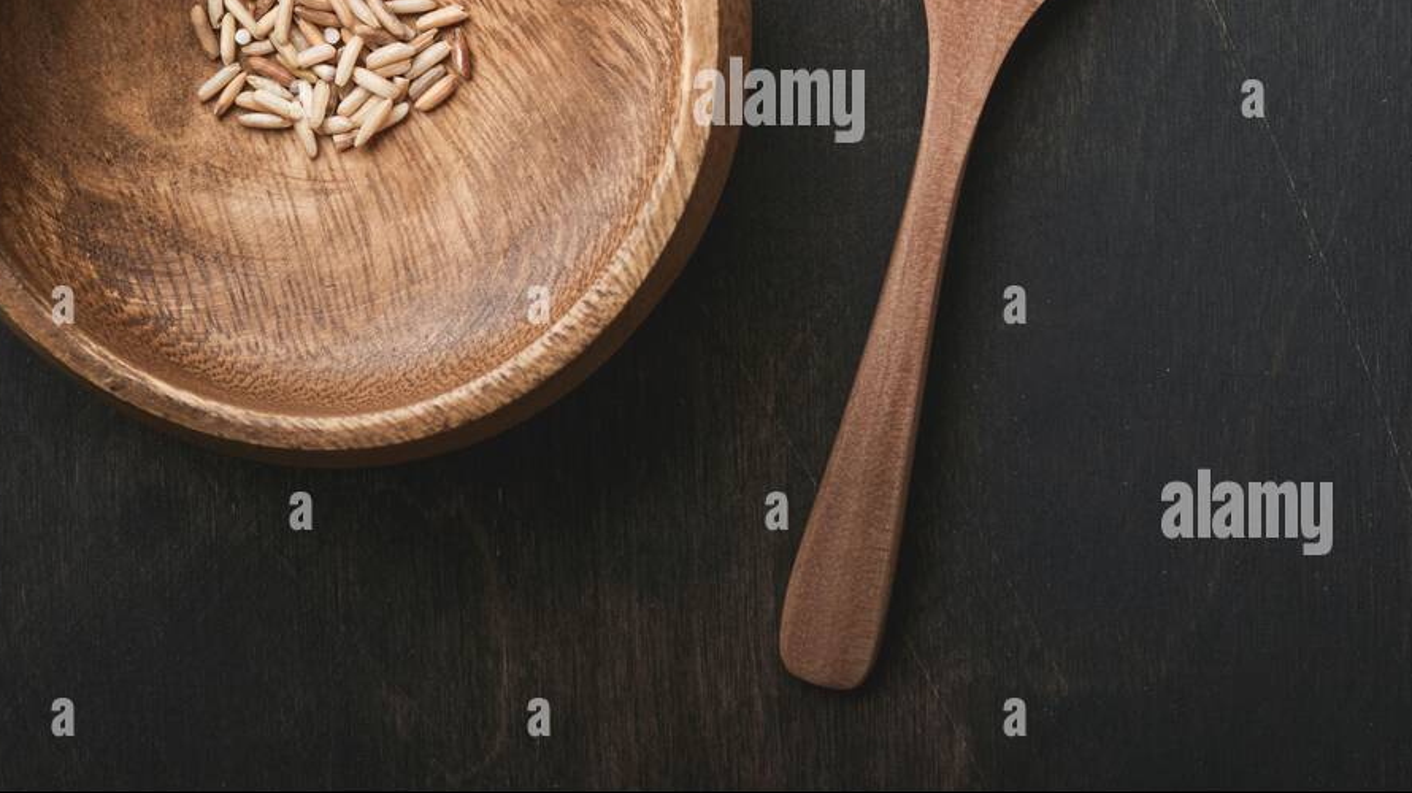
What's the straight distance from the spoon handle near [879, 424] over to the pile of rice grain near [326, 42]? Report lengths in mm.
95
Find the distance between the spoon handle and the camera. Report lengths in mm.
314
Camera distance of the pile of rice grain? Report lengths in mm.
316
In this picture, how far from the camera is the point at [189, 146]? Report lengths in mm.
316
